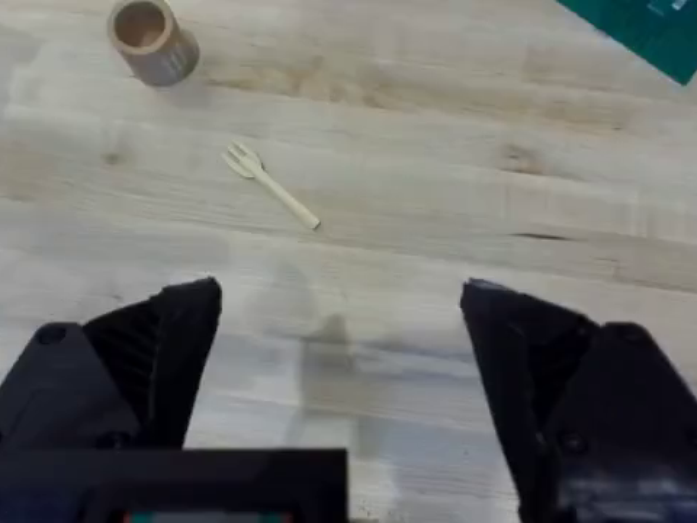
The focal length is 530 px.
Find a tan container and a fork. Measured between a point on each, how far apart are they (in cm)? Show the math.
Tan container: pixel (160, 51), depth ≈ 45.9 cm
Fork: pixel (240, 157), depth ≈ 49.7 cm
Gap across the image ≈ 10.5 cm
Depth gap = 49.7 - 45.9 = 3.8 cm
Distance = √(gap across the image² + depth gap²) = √(10.5² + 3.8²) = 11.2 cm
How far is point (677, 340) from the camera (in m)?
0.477
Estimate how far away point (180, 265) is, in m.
0.483
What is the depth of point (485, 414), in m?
0.467
